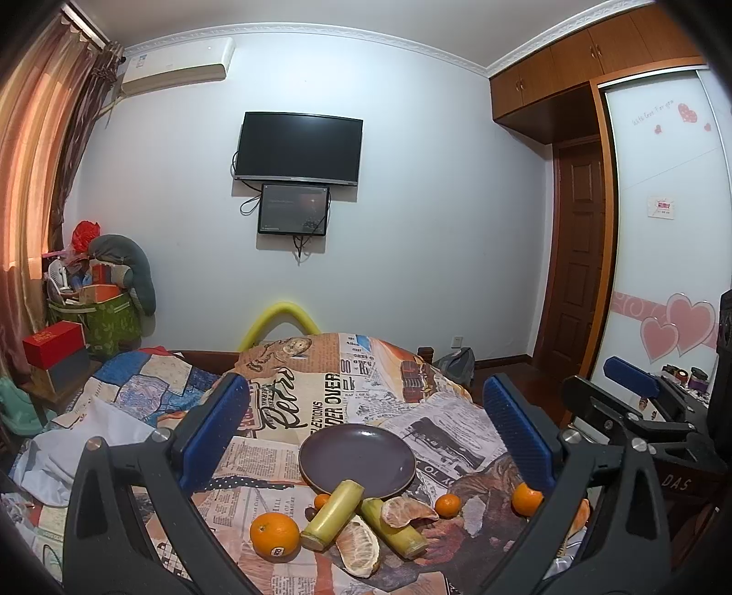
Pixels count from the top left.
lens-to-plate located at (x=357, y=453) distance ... 0.45 m.
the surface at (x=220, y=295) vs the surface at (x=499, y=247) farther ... The surface at (x=499, y=247).
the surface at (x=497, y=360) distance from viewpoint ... 2.23 m.
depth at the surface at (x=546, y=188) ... 2.04 m.
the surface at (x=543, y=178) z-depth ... 2.01 m.
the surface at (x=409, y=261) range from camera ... 1.83 m.
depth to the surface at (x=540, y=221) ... 2.08 m.
